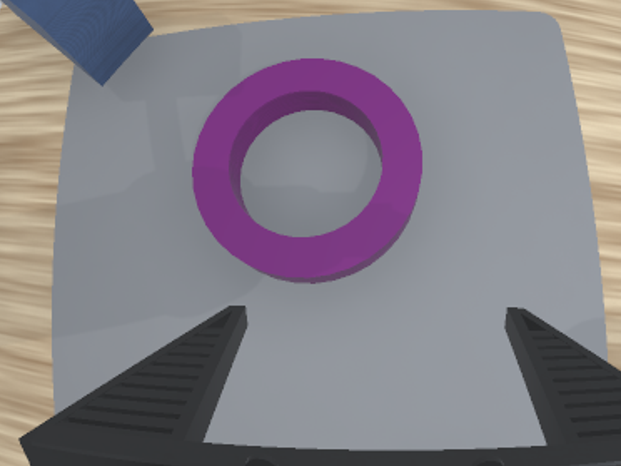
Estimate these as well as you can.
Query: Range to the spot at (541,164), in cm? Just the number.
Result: 27.1
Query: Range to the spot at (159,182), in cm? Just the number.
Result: 29.5
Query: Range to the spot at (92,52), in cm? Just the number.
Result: 28.8
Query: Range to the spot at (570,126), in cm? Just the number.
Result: 27.3
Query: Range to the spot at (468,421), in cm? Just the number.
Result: 24.9
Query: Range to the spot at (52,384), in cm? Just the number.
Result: 28.2
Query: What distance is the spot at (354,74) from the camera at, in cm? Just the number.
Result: 26.8
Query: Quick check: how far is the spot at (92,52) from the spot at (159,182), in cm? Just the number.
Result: 8.8
